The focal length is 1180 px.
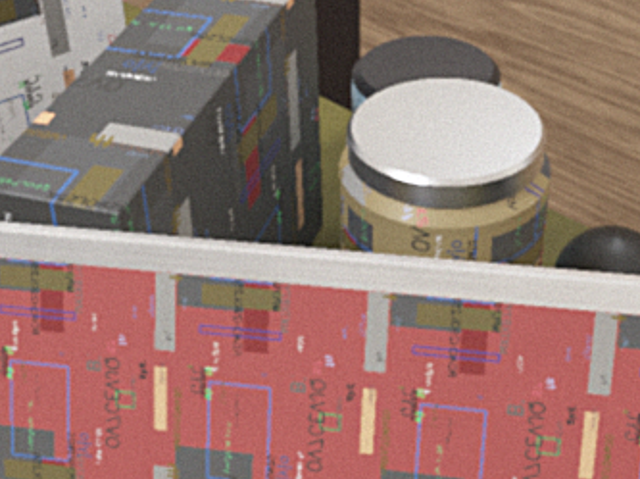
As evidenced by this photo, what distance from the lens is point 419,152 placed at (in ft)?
1.570

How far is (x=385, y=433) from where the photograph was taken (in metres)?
0.342

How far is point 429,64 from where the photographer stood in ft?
1.937

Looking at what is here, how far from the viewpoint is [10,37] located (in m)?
0.609

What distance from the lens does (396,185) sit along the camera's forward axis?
47.0 centimetres

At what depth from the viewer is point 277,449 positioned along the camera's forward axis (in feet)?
1.145

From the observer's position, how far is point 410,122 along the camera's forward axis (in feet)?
1.632

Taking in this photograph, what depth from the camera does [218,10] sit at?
1.771ft

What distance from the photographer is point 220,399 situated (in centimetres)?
34.8
